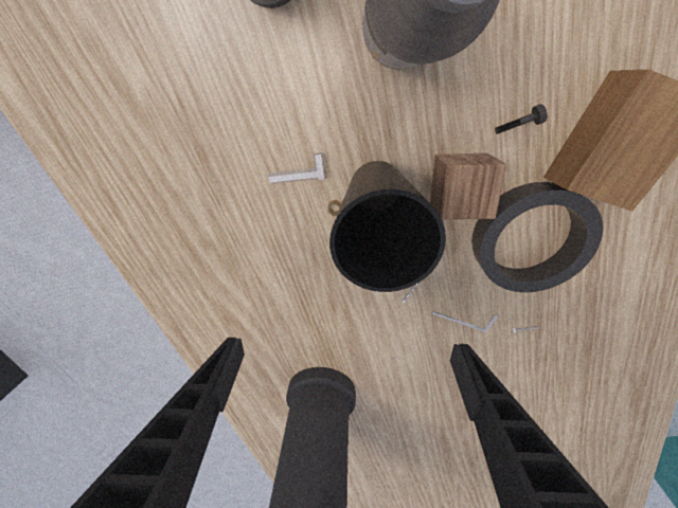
How much should the hand move in the plane normal to the approach direction to point right at the hex key at (302, 174)?
41 mm to the left / 27 mm up.
Identify whether the hex key at (467, 324) is left or right of the gripper in the image.
Right.
The bolt at (534, 116), left or right of the fingertips, and how much?
140 mm to the right.
